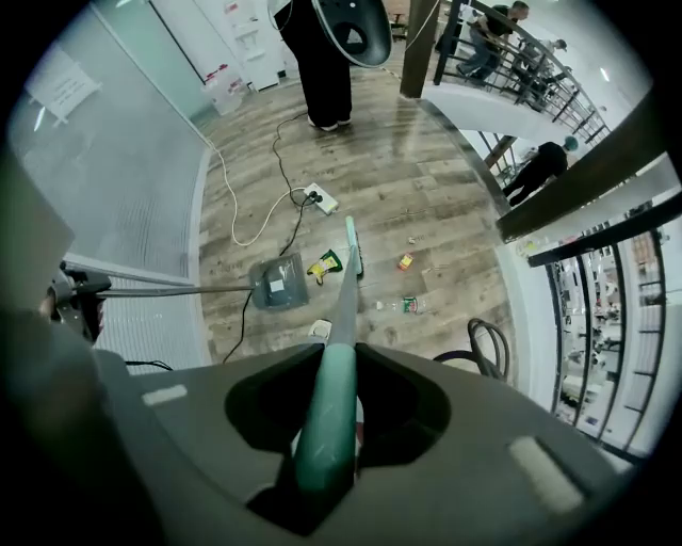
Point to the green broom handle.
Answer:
[328, 395]

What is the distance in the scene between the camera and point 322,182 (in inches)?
35.07

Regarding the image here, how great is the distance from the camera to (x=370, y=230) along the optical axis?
2.651 ft

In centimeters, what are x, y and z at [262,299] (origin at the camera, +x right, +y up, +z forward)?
(-41.3, -16.6, 79.3)

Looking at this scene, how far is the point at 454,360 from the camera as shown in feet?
2.123

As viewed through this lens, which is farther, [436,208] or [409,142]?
[409,142]

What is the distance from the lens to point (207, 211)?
961 millimetres

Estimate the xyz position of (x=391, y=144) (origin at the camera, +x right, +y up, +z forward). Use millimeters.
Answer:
(338, 828, 907)

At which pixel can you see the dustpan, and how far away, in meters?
(280,283), 0.801 meters

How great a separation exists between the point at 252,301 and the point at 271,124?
147.7cm

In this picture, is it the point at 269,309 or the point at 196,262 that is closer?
the point at 269,309

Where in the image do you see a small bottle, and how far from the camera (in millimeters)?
(405, 305), 665 millimeters

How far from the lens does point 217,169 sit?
104.0 cm

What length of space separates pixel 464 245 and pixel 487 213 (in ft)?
1.034

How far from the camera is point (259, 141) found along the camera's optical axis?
3.413 feet

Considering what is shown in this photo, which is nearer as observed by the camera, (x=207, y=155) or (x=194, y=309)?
(x=194, y=309)

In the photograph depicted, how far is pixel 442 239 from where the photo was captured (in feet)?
2.502

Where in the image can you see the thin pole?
(160, 290)

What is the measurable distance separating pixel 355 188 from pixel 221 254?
2.991 ft

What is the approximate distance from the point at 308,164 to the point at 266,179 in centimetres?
29.3

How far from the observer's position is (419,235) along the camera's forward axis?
0.779m
